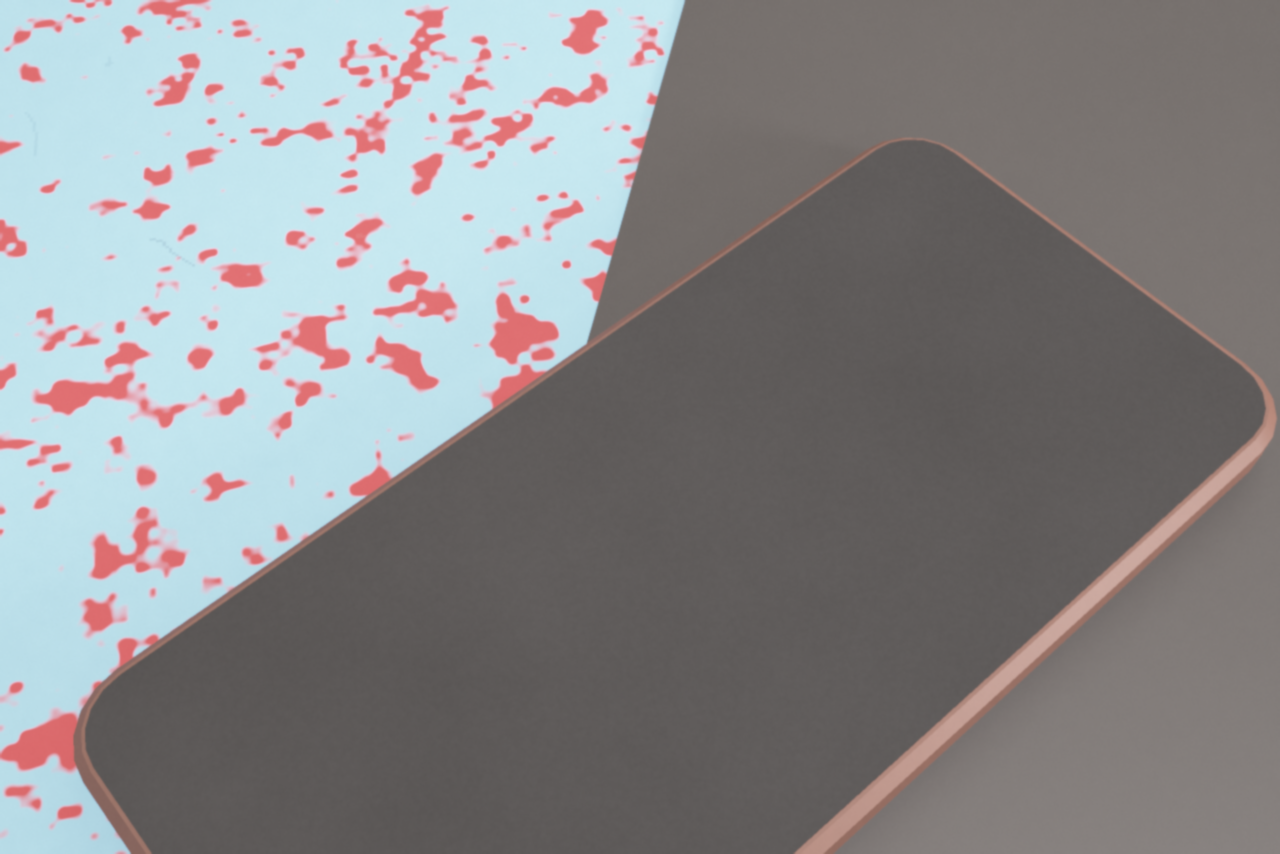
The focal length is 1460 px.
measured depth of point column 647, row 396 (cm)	20
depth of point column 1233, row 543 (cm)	20
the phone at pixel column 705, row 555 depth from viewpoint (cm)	19
